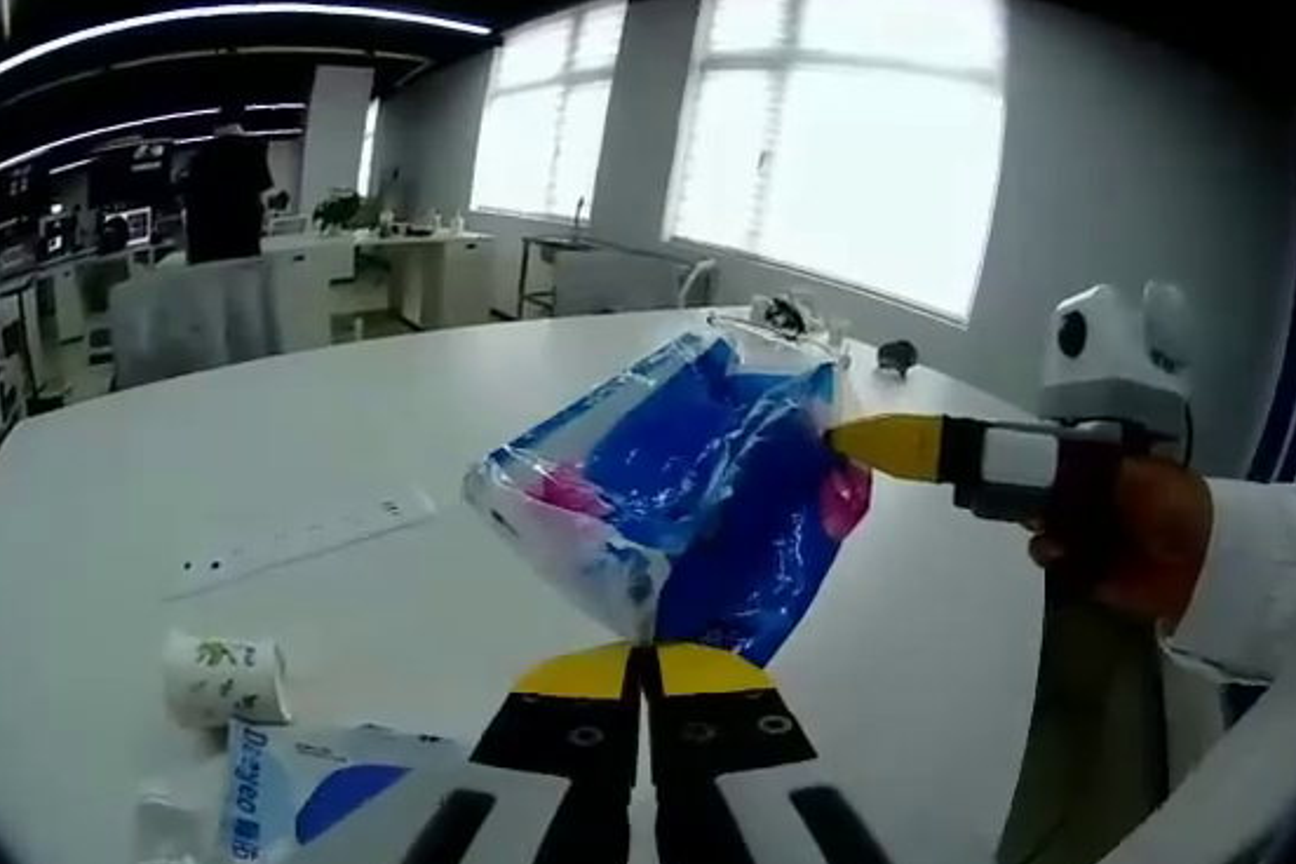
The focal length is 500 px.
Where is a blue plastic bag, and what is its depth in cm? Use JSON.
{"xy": [686, 498], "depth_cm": 14.4}
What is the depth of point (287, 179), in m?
3.862
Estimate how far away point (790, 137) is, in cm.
211.3
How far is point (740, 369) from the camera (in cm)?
19.6
